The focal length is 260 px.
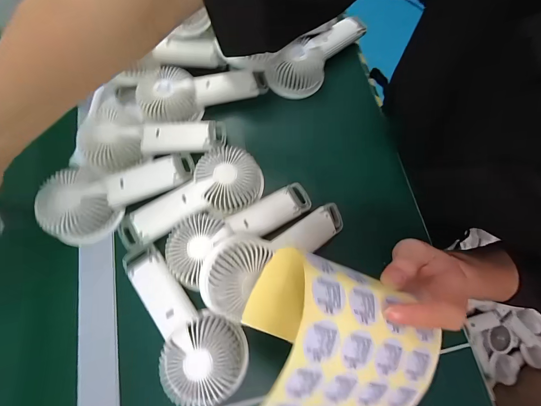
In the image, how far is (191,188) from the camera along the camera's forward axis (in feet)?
1.021

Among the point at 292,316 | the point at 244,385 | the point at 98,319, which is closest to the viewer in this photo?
the point at 292,316

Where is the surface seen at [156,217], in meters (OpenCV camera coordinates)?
(-0.136, 0.017, 0.307)

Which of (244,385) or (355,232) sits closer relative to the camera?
(244,385)

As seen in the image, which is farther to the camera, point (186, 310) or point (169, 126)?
point (169, 126)

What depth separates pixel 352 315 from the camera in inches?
6.00

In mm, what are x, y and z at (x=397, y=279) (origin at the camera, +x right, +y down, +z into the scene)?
(95, 57, 191)

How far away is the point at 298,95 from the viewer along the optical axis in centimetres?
39.2

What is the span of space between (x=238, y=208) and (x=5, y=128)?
22.0 centimetres

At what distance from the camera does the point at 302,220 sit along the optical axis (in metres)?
0.307

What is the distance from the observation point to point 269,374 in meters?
0.308

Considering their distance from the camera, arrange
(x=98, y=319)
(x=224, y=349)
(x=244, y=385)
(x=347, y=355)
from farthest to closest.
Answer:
(x=98, y=319) > (x=244, y=385) > (x=224, y=349) > (x=347, y=355)

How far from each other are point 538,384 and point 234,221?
101.2cm

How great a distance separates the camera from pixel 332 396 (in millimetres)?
153

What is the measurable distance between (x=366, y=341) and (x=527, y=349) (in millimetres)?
1005

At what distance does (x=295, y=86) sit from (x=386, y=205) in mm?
220

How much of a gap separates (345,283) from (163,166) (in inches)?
10.46

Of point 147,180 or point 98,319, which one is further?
point 98,319

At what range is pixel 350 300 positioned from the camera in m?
0.157

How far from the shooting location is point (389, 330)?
0.529 feet

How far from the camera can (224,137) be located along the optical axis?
35.8 cm

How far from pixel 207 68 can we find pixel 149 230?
26.1 centimetres

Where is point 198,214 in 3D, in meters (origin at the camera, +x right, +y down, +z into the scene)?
(-0.087, 0.014, 0.313)
